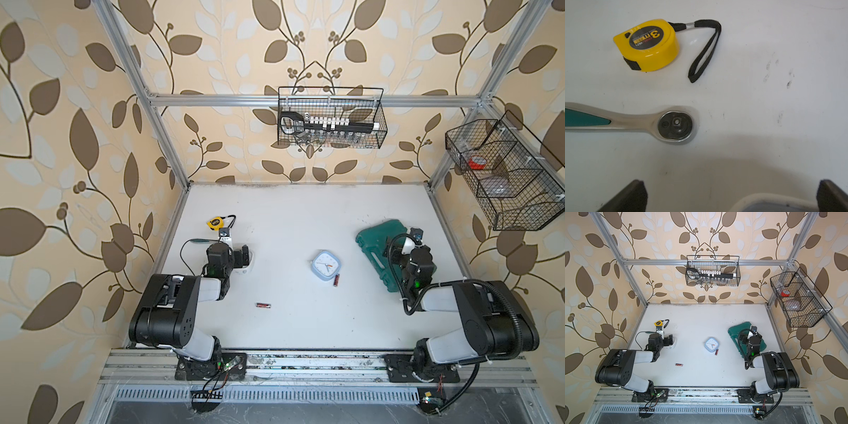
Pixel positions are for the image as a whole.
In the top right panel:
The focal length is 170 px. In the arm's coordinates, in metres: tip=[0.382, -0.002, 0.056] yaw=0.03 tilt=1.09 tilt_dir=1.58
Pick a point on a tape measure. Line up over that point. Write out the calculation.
Tape measure: pixel (647, 45)
Spot straight below the gripper: (729, 198)
Error right in the image ≈ -0.083 m
Error up in the image ≈ 0.122 m
Image right, in the arm's axes = (cos(yaw), sin(yaw)) = (cos(0.03), sin(0.03)) = (1.000, 0.030)
Image up, in the arm's axes = (-sin(yaw), cos(yaw)) = (-0.030, 1.000)
Move = error right × image right + error up × image up = -0.083 × (1.000, 0.030) + 0.122 × (-0.030, 1.000) = (-0.087, 0.120) m
Goal = tip + move = (0.382, -0.002) + (-0.087, 0.120) = (0.295, 0.118) m
Distance to move = √((-0.087)² + 0.120²) = 0.148 m
Lined up before the move (within 0.02 m)? 0.148 ≥ 0.02, so no
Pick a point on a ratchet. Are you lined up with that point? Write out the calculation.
Ratchet: pixel (606, 121)
Spot straight below the gripper: (729, 198)
Error right in the image ≈ -0.110 m
Error up in the image ≈ 0.055 m
Image right, in the arm's axes = (cos(yaw), sin(yaw)) = (cos(0.03), sin(0.03)) = (1.000, 0.030)
Image up, in the arm's axes = (-sin(yaw), cos(yaw)) = (-0.030, 1.000)
Move = error right × image right + error up × image up = -0.110 × (1.000, 0.030) + 0.055 × (-0.030, 1.000) = (-0.112, 0.052) m
Goal = tip + move = (0.382, -0.002) + (-0.112, 0.052) = (0.270, 0.050) m
Distance to move = √((-0.112)² + 0.052²) = 0.123 m
Lined up (within 0.02 m)? 0.123 ≥ 0.02, so no
